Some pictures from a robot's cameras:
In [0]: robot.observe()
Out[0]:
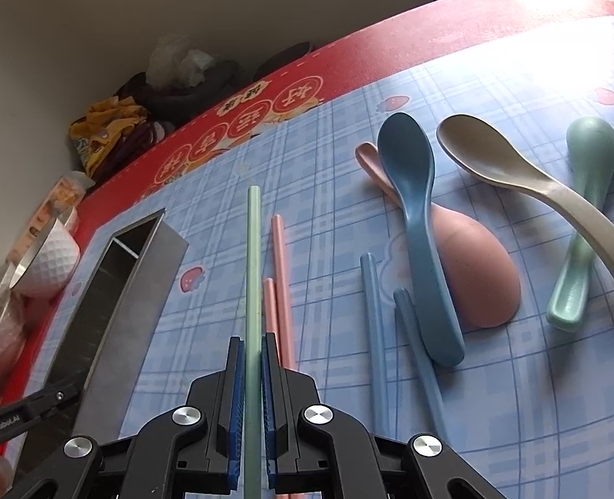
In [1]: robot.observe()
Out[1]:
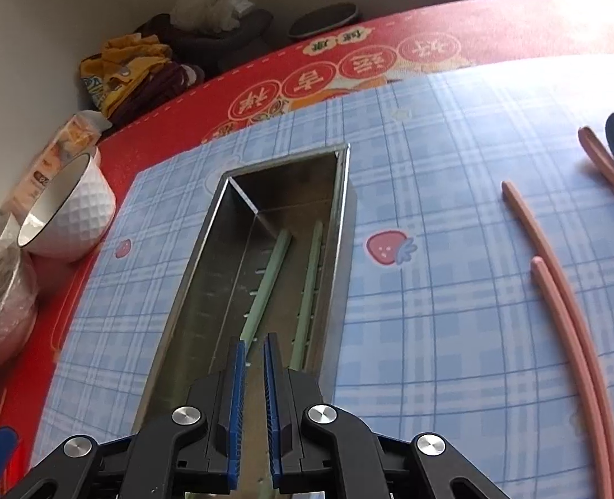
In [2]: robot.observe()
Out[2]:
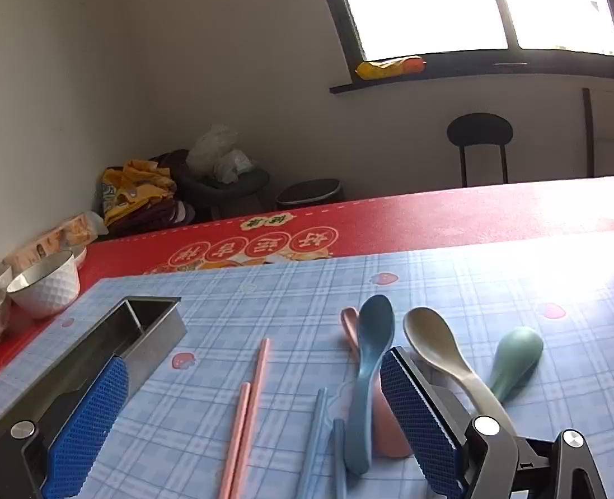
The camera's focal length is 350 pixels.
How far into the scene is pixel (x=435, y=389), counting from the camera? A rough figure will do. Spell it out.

Three inches

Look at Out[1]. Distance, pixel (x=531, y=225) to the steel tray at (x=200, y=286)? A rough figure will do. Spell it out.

Eight inches

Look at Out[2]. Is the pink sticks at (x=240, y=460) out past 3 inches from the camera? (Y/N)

Y

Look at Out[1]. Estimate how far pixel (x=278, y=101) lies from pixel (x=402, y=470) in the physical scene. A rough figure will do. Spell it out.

Fifteen inches

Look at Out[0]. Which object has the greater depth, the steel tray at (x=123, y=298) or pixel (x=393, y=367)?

The steel tray at (x=123, y=298)

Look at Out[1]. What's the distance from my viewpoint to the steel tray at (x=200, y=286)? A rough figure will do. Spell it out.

Eight inches

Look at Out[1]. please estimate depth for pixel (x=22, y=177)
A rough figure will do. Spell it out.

Twenty-one inches

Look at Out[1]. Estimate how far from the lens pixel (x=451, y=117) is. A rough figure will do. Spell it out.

Nine inches

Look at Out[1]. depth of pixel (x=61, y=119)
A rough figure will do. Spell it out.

Twenty-seven inches

